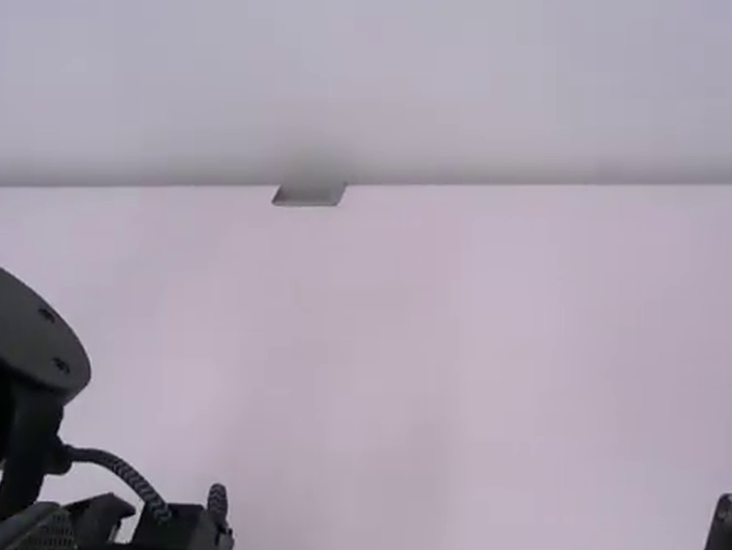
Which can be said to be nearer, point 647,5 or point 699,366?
point 699,366

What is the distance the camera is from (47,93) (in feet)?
2.127

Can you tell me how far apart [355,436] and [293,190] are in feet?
1.014

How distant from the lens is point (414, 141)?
1.913 ft

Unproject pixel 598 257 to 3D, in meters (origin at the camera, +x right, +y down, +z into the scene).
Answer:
(0.169, -0.013, 0.472)

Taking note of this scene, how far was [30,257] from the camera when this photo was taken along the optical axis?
1.980ft

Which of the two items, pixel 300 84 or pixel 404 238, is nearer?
pixel 404 238

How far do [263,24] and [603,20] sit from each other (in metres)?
0.265

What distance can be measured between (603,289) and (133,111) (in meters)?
0.461

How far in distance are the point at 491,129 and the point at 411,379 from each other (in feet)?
0.803

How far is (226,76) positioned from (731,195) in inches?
16.81

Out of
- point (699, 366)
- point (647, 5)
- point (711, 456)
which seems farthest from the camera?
point (647, 5)

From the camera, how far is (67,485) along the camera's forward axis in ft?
1.345

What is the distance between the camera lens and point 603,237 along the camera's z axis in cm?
48.6

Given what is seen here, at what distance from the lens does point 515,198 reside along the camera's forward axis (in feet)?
1.773

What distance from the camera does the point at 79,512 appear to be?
10.00 inches

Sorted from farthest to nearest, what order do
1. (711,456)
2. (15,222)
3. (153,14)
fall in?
(15,222), (153,14), (711,456)

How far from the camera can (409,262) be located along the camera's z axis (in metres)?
0.505

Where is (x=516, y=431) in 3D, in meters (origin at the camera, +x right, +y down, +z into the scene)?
(0.088, 0.092, 0.379)

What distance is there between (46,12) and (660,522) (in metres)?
0.616

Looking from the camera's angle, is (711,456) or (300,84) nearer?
(711,456)

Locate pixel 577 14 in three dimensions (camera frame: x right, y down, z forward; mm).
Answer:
(153, -188, 475)

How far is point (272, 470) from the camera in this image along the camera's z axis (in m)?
0.391
